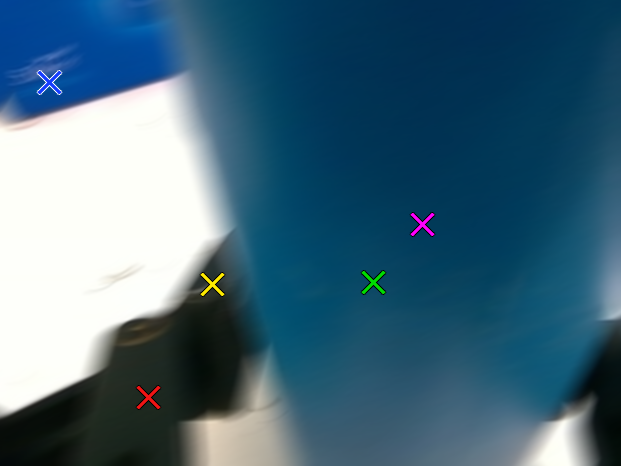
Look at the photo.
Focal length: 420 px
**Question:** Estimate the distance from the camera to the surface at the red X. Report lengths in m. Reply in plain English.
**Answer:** 0.059 meters or so.

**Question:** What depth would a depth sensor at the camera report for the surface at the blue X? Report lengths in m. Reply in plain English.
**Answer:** About 0.311 meters.

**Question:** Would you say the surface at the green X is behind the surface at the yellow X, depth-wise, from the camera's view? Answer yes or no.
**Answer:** No.

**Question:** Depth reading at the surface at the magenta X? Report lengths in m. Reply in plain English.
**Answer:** 0.043 meters, roughly.

